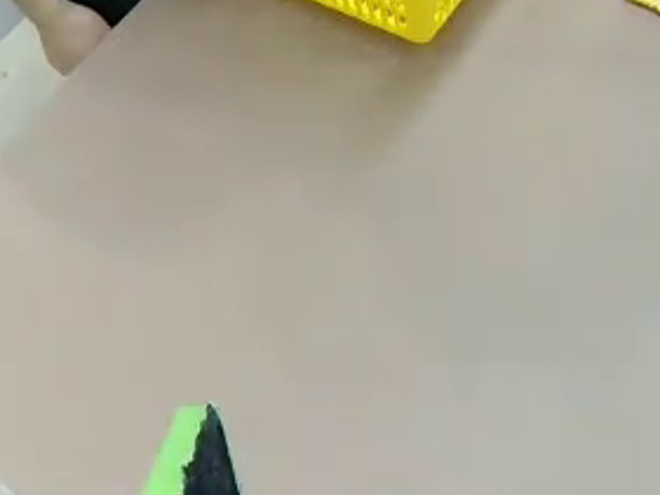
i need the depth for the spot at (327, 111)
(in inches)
24.6 inches.
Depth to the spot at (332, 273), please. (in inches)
22.4 inches.
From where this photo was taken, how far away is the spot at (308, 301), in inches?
22.1 inches.
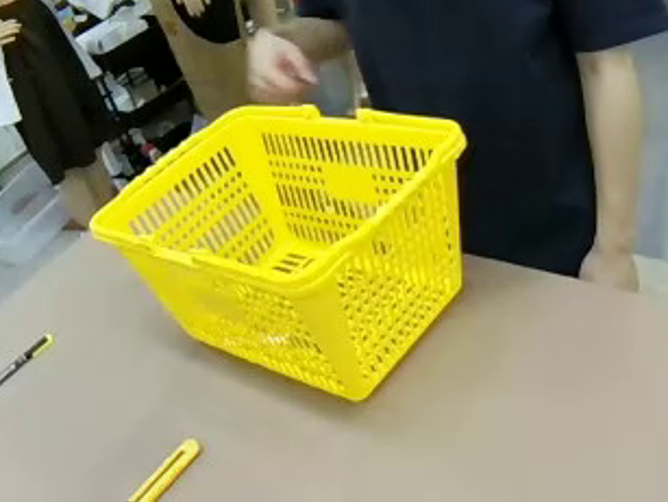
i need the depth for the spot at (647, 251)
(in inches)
86.9 inches.
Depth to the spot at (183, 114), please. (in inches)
135.1 inches.
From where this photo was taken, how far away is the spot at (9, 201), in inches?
146.2 inches.
